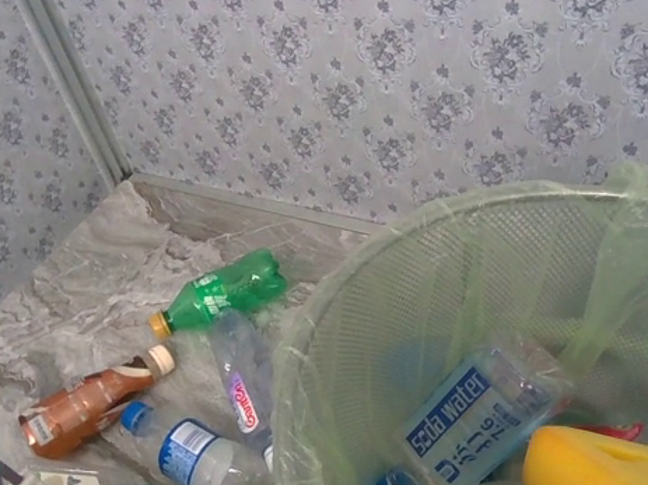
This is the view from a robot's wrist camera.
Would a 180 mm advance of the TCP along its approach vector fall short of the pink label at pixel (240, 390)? yes
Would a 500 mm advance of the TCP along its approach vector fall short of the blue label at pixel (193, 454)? no
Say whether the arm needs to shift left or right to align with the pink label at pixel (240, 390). left
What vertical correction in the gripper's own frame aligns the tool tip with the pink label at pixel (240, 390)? 268 mm down
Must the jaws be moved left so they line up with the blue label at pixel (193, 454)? yes
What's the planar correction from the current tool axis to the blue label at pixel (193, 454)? 50 mm to the left; 290 mm down
